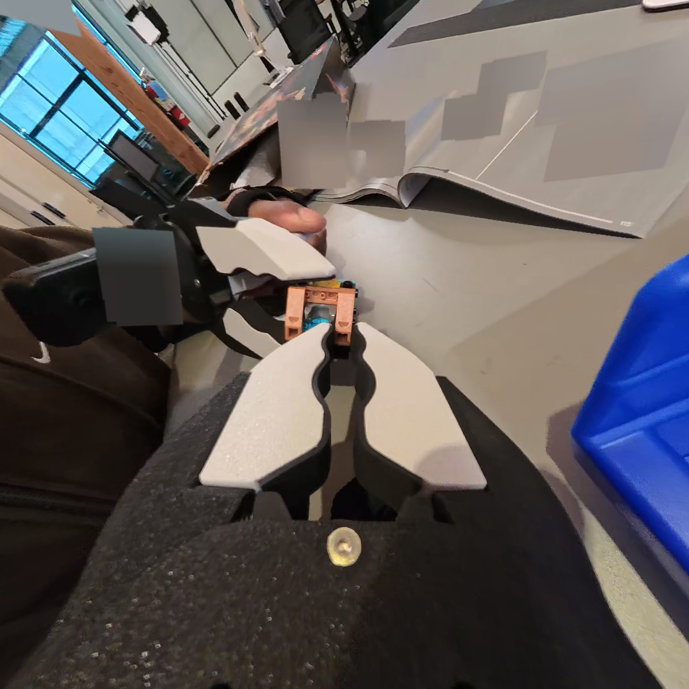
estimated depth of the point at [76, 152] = 392.7 cm
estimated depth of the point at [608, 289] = 14.4 cm
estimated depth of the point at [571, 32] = 26.5 cm
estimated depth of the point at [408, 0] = 159.7 cm
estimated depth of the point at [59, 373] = 21.9 cm
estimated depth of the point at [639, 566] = 9.7 cm
